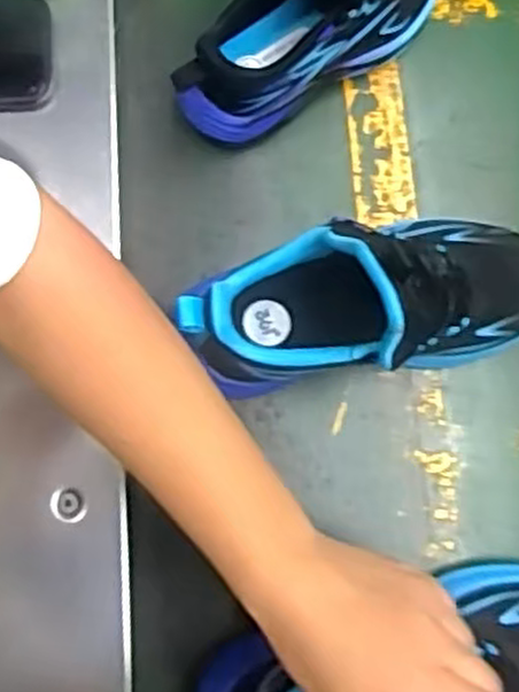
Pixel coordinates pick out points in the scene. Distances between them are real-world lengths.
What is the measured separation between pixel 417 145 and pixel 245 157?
0.116 meters

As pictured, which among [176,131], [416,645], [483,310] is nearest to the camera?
[416,645]

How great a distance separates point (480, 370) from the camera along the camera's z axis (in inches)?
20.88

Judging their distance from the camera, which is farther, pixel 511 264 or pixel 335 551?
pixel 511 264

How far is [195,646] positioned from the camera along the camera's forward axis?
0.498 meters

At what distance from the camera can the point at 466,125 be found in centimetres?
55.4

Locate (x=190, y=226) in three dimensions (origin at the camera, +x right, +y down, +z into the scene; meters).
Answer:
(-0.045, -0.078, 0.523)

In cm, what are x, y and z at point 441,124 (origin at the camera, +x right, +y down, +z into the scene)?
(12.4, -15.1, 55.2)

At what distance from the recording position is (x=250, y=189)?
534mm

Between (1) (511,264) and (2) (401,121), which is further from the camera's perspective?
(2) (401,121)

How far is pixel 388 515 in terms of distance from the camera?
51.5 cm

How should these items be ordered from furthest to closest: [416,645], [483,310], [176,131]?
[176,131] → [483,310] → [416,645]

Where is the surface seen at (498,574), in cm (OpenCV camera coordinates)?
(12.9, 12.1, 49.1)

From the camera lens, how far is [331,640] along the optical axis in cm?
37.0

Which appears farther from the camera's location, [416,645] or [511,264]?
[511,264]

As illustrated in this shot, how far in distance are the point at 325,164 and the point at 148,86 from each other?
5.23 inches

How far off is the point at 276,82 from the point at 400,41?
0.357 ft

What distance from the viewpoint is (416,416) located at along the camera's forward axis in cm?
52.4

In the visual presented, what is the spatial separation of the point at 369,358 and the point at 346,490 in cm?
12.2

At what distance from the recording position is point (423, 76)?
556 millimetres

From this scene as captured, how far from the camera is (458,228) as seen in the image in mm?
498

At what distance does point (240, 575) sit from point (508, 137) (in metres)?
0.350

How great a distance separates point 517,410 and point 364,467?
0.101 metres
